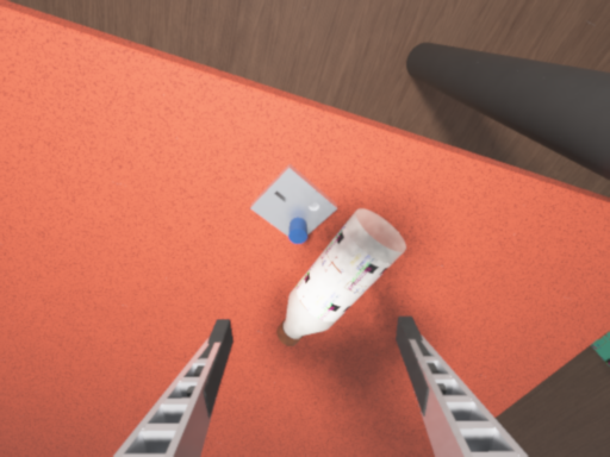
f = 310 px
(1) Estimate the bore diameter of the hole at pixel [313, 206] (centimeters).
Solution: About 1.0 cm
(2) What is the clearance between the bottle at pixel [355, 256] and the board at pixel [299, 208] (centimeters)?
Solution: About 1.5 cm
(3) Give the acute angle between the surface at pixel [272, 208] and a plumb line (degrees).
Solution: About 90 degrees
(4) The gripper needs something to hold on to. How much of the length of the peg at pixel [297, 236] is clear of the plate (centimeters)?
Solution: About 2.0 cm
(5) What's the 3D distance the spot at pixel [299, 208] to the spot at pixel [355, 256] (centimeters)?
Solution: About 7.0 cm
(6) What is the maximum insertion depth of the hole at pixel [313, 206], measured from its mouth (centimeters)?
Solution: About 0.6 cm
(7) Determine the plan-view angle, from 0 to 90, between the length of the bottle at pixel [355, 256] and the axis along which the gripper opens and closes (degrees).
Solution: About 57 degrees
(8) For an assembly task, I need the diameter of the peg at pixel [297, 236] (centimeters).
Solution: About 1.8 cm
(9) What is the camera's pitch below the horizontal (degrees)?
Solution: About 56 degrees
